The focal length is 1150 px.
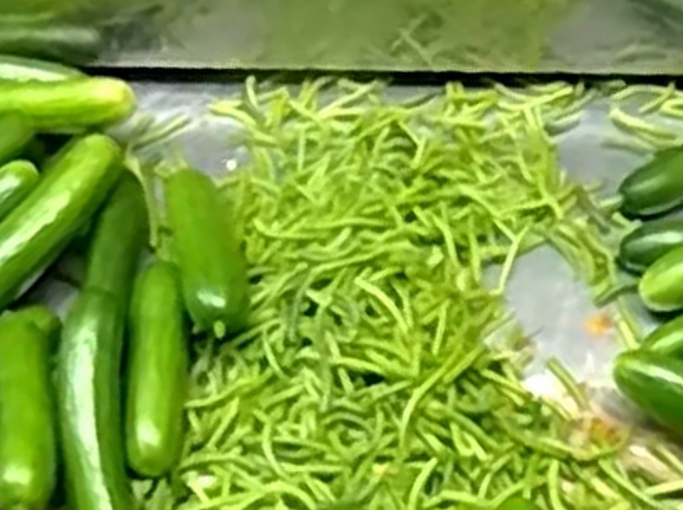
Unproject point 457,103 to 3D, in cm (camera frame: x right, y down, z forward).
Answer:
(6.6, -8.7, 66.0)

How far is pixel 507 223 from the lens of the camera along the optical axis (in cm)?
60.1

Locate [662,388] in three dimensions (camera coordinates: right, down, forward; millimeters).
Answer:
(141, 59, 499)

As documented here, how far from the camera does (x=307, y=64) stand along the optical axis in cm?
68.0

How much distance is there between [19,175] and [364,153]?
178 millimetres

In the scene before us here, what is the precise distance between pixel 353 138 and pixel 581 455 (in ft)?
0.740

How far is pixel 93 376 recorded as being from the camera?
0.513 metres

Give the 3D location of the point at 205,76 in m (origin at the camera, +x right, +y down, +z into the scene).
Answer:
(-0.078, -0.102, 0.676)

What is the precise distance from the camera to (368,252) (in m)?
0.562

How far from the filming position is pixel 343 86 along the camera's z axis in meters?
0.674

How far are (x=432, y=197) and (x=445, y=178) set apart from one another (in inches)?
0.70

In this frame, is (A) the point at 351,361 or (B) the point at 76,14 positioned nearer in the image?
(A) the point at 351,361

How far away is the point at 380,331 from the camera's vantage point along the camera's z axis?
54.1cm

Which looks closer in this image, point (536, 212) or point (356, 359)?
point (356, 359)

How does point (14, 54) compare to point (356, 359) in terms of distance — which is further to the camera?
point (14, 54)

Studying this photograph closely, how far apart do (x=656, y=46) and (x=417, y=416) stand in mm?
299

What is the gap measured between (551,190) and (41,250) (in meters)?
0.261

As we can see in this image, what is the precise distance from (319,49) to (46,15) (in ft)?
0.512

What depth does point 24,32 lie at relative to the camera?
67.8 centimetres

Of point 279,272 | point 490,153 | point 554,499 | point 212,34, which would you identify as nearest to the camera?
point 554,499

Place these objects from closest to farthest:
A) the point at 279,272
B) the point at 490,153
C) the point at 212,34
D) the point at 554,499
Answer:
the point at 554,499 < the point at 279,272 < the point at 490,153 < the point at 212,34

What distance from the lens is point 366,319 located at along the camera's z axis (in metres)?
0.544

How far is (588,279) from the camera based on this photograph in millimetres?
584
